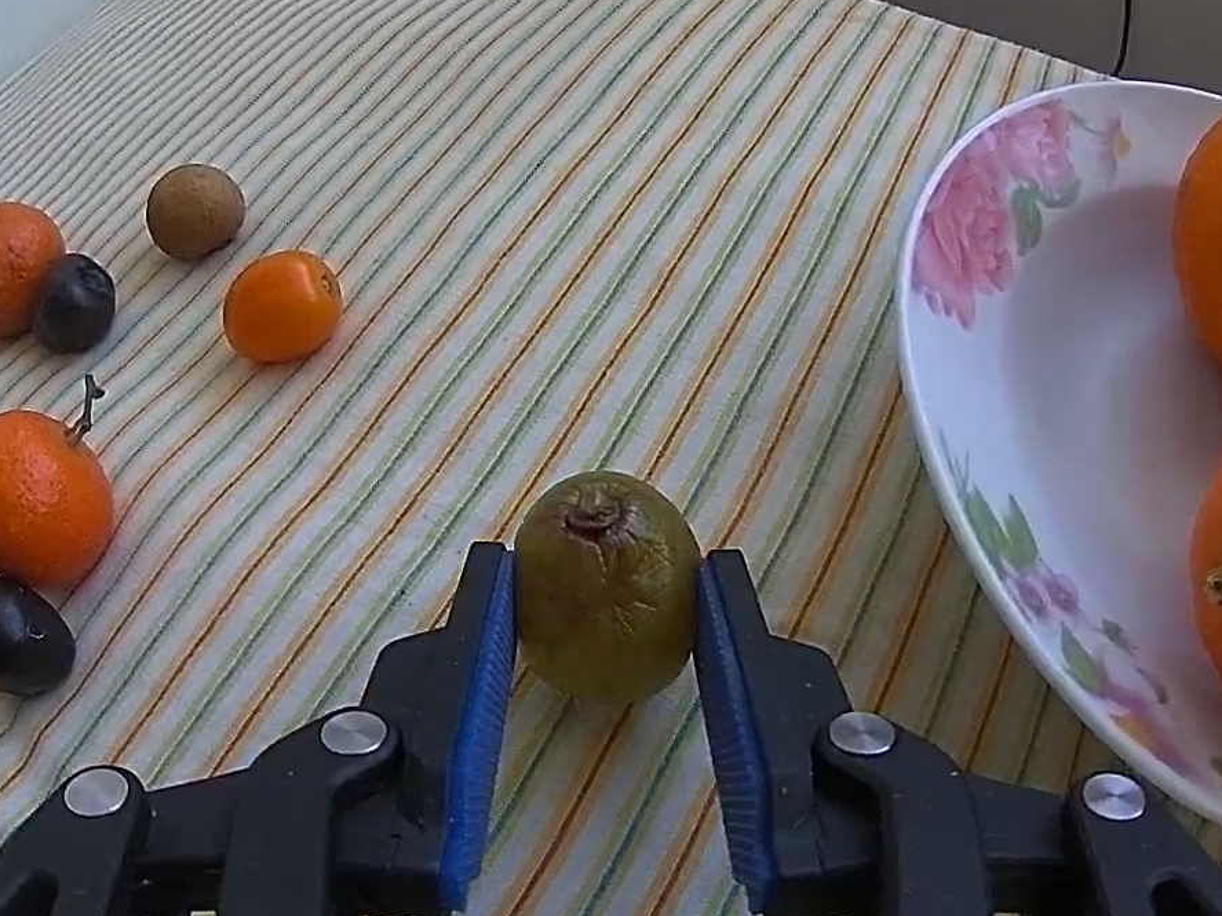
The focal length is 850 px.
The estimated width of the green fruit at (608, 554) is 2.4 centimeters.
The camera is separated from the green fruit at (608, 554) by 11.0 centimeters.
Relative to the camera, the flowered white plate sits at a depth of 14.6 centimeters.
